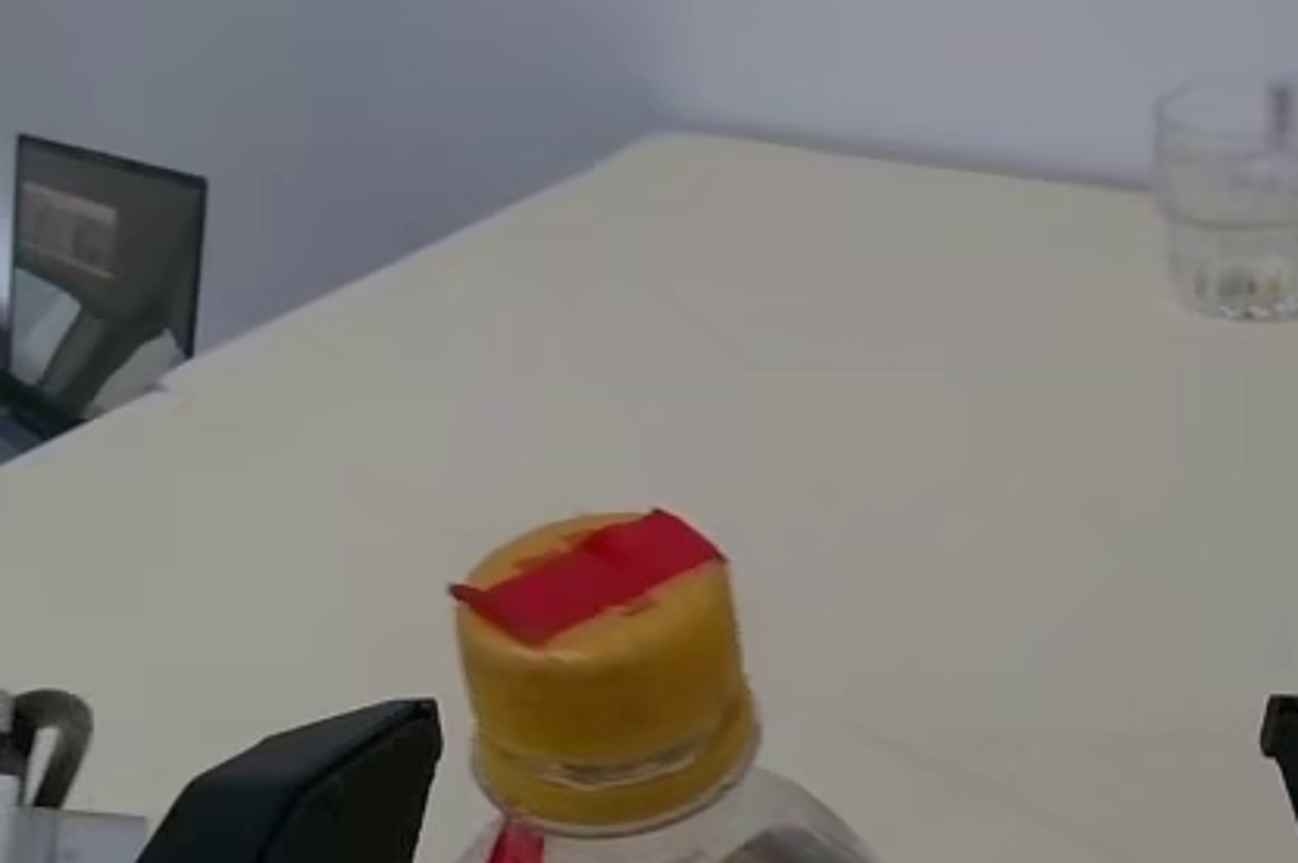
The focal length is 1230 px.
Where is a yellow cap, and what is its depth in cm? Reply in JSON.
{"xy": [595, 655], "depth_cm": 11.1}
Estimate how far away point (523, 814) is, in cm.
12.5
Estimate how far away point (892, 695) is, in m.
0.360
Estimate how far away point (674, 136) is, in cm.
83.3
